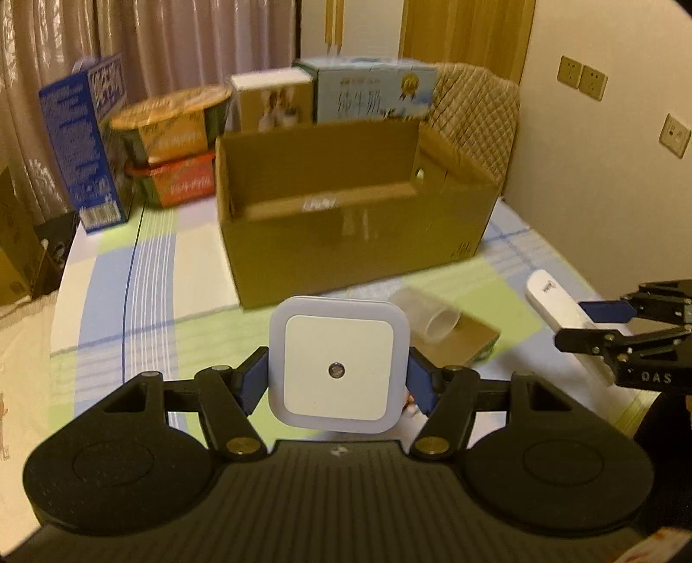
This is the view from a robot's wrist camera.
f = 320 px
Q: At what distance from the camera does the brown card at (x=474, y=344) appear?
[A] 304 mm
[B] 479 mm
A: A
Q: Using depth, how far is the brown card at (x=474, y=344) from the open cardboard box at (x=346, y=251)?
[A] 609 mm
[B] 168 mm
[C] 1161 mm
[D] 320 mm
A: B
Q: What depth would a depth sensor at the camera report for the remote at (x=549, y=299)?
[A] 602 mm
[B] 1021 mm
[C] 355 mm
[D] 210 mm
A: D
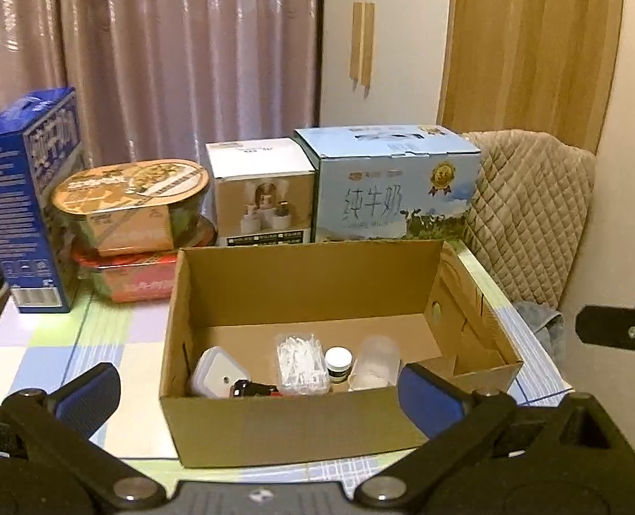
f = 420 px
Q: At what distance from the camera does the small lidded white container at (x=217, y=379) appear?
[A] 295 mm
[B] 422 mm
[C] 604 mm
A: B
Q: Using depth, how far is the small lidded white container at (x=217, y=379) from the quilted chair at (x=527, y=222)?
[A] 1425 mm
[B] 726 mm
A: B
Q: What depth would a depth sensor at the camera report for the open cardboard box at (x=299, y=432)?
[A] 745 mm
[B] 358 mm
[C] 1074 mm
[D] 516 mm
A: B
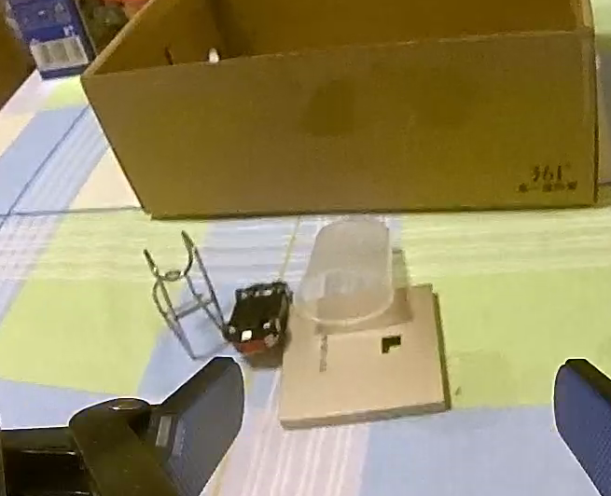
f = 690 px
Q: At what distance from the camera does the flat square plate at (x=365, y=369) appear?
[A] 1629 mm
[B] 368 mm
[C] 774 mm
A: B
Q: Using depth, how far is the spot at pixel (x=502, y=416) from the flat square plate at (x=365, y=369)?
[A] 77 mm
[B] 108 mm
A: A
Q: What depth would a depth sensor at the camera report for the spot at pixel (x=272, y=441)?
[A] 587 mm
[B] 957 mm
[C] 360 mm
[D] 1560 mm
A: C
